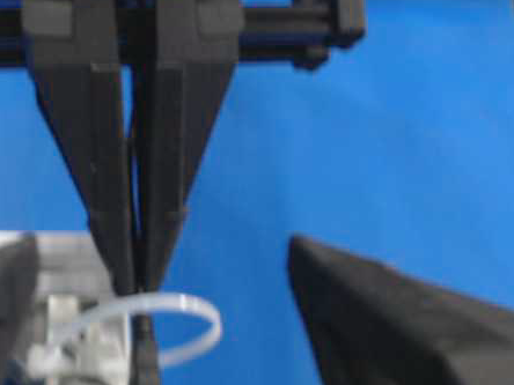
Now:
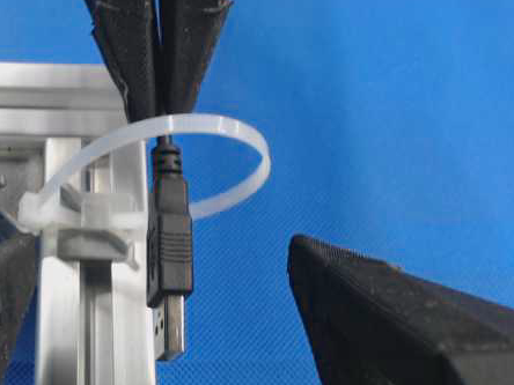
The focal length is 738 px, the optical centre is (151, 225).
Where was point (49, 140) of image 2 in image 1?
[51, 297]
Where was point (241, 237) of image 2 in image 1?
[206, 372]
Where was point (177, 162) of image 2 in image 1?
[150, 328]
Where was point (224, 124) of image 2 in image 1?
[185, 300]
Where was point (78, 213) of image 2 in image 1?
[74, 361]
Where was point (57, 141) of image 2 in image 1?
[57, 298]
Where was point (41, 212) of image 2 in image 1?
[45, 360]
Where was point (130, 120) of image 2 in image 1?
[115, 294]
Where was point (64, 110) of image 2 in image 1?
[63, 273]
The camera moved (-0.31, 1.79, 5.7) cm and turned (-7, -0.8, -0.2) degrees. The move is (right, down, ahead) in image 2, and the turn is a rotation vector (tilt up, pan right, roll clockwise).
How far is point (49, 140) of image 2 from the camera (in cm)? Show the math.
Same point in image 1: (51, 297)
Lens distortion: small
With the camera's turn undone = (51, 297) rotated by (7, 0.8, 0.2) degrees = (62, 206)
Parallax in y = 206 - 140 = 66 px
Pixels from centre = 206 - 225 = -19 px
Depth = (focal length · move down - pixels from centre · move ahead) / parallax = (738 · 1.79 - (-19) · 5.7) / 66 = (1321.02 - (-108.3)) / 66 = 1429.32 / 66 = 21.7 cm
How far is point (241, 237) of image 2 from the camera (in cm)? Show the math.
Same point in image 1: (206, 372)
Lens distortion: small
With the camera's turn undone = (206, 372) rotated by (7, 0.8, 0.2) degrees = (215, 280)
Parallax in y = 280 - 237 = 43 px
Pixels from centre = 280 - 225 = 55 px
Depth = (focal length · move down - pixels from centre · move ahead) / parallax = (738 · 1.79 - 55 · 5.7) / 43 = (1321.02 - 313.5) / 43 = 1007.52 / 43 = 23.4 cm
